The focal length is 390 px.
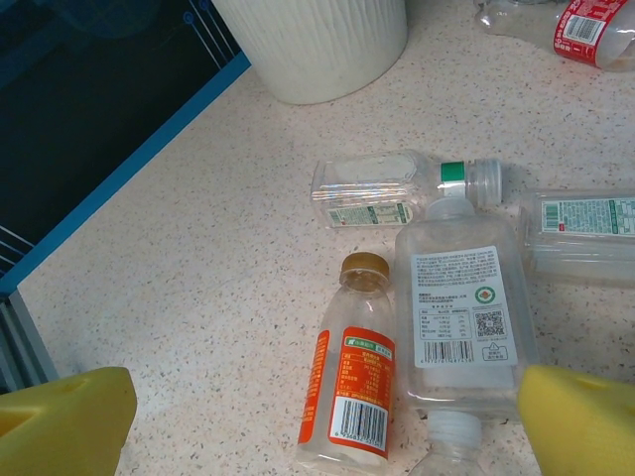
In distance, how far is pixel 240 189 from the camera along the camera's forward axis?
1.574ft

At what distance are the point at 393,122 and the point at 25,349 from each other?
0.512 meters

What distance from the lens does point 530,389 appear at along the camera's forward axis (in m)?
0.089

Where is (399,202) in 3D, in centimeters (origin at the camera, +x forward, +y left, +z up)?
(33.0, -6.8, 3.3)

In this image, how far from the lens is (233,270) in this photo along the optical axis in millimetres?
411

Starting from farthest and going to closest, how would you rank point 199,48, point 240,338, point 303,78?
point 199,48, point 303,78, point 240,338

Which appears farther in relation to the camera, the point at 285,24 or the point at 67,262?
the point at 67,262

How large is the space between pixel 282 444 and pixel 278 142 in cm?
35.5

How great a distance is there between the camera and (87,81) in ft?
1.854

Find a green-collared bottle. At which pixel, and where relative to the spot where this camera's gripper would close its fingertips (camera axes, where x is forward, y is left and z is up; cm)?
[397, 189], offset (23.4, -6.5, 7.8)

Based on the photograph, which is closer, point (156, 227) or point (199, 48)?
point (156, 227)

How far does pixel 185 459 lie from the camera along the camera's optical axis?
0.316 m

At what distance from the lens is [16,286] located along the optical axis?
0.554 m

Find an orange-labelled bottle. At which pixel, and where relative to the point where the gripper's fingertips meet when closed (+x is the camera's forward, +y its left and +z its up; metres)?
[349, 388], offset (0.149, -0.018, -0.057)

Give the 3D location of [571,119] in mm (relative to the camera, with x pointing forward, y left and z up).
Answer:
(367, -242, 117)

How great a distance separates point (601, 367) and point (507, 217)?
5.30 inches

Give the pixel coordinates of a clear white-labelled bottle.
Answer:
(461, 317)

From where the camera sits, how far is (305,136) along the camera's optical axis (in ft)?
1.617

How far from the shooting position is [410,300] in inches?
10.55

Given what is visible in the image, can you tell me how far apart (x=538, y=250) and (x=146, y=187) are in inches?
19.79
